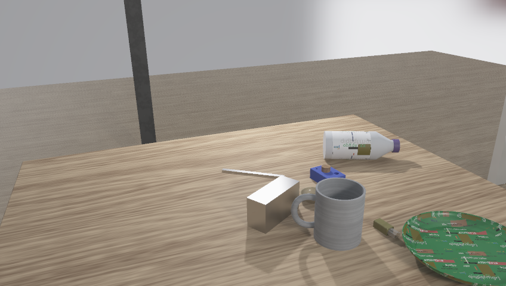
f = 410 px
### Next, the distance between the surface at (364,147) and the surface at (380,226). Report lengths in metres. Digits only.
0.266

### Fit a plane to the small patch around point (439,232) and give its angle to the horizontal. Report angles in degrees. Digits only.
0

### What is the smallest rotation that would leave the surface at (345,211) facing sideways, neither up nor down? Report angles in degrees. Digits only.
0

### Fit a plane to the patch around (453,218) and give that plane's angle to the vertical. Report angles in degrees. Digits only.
51

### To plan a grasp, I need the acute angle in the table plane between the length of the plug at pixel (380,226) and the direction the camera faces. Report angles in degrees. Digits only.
29

